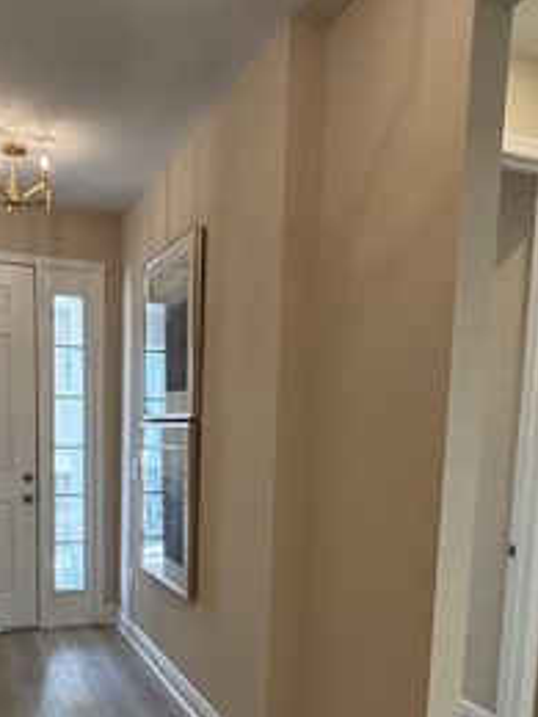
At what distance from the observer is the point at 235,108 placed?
9.45 feet

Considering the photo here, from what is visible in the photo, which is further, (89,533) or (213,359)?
(89,533)

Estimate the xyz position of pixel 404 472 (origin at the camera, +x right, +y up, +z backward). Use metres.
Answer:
(0.37, -0.34, -1.93)

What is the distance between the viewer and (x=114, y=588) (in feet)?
13.9

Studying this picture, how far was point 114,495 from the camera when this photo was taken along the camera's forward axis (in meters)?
4.28

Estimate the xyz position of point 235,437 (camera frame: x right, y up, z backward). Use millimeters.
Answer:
(-137, -326, -2634)

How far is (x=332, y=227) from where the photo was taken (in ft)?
7.89

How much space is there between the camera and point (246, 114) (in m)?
2.78

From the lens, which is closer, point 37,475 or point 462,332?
point 462,332

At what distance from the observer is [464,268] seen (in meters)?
1.84

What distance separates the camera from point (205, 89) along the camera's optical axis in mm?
2949

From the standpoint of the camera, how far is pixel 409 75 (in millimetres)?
2115

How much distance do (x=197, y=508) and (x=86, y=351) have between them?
1.81 metres

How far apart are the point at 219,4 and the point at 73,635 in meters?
3.33

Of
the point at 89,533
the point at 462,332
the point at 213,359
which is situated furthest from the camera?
the point at 89,533

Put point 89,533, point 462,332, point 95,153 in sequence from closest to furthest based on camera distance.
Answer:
1. point 462,332
2. point 95,153
3. point 89,533

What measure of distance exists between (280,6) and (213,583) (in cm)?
204

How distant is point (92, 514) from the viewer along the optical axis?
423 cm

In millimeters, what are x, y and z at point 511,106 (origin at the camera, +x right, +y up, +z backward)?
(819, 820, -2748)

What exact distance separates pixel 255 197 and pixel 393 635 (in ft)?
5.34

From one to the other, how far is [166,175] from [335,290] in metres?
1.63

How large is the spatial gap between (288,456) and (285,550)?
332 millimetres

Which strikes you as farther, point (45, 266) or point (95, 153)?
point (45, 266)
